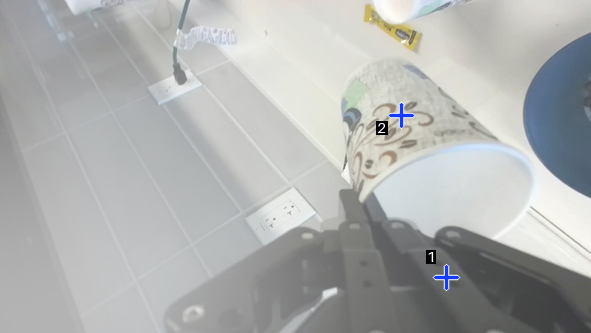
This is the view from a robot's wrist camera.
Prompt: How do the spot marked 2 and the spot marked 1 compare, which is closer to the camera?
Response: the spot marked 1

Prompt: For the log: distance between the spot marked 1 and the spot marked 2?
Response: 9 cm

